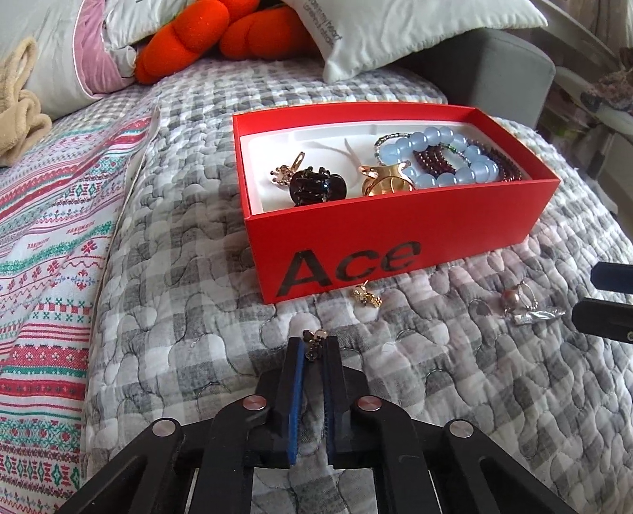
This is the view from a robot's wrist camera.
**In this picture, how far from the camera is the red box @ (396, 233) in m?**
approximately 0.12 metres

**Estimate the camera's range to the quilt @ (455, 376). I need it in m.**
approximately 0.12 metres

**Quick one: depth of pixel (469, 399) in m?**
approximately 0.11 metres

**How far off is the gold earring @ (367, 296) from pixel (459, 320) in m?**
approximately 0.05 metres

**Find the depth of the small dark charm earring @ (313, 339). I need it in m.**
approximately 0.12 metres

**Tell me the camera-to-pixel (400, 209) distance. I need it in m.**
approximately 0.11 metres

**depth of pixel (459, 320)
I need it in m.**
approximately 0.14 metres

